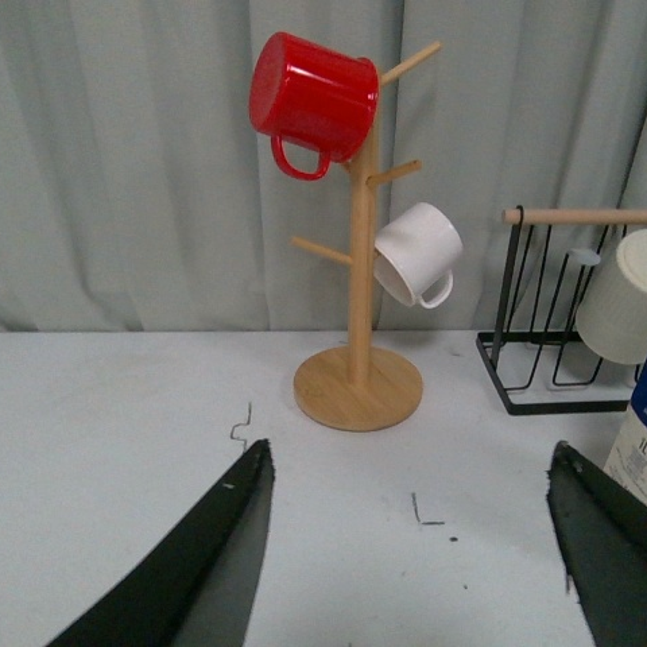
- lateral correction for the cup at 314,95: Left
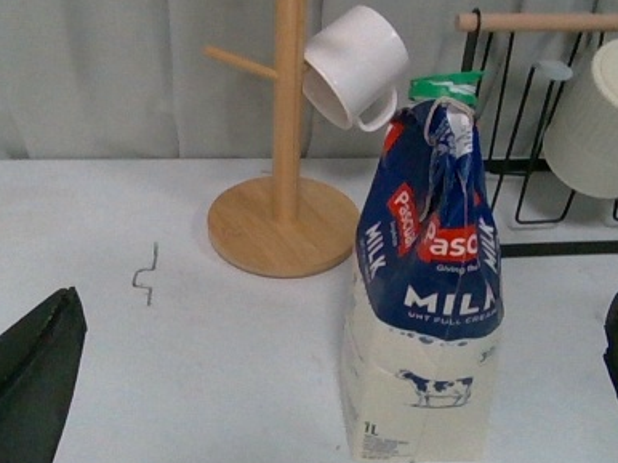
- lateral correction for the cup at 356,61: Right
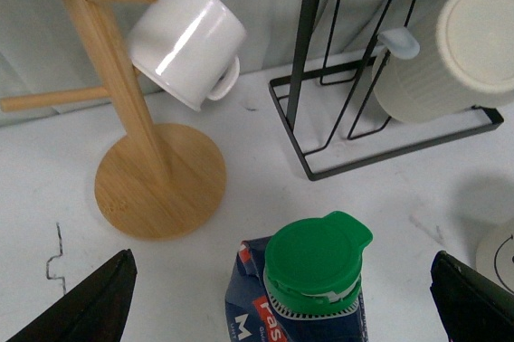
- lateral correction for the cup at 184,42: Left
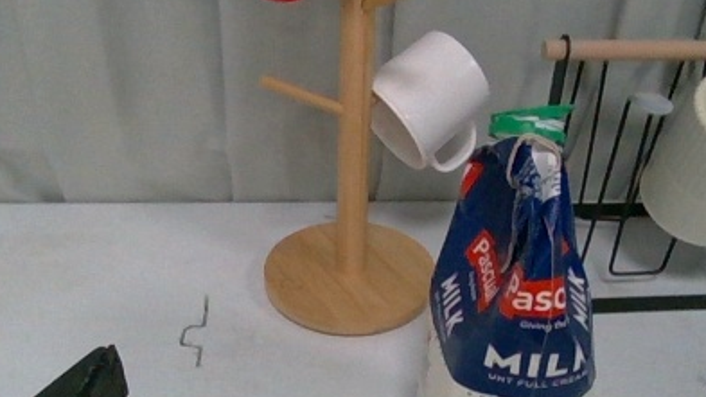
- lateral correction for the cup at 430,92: Right
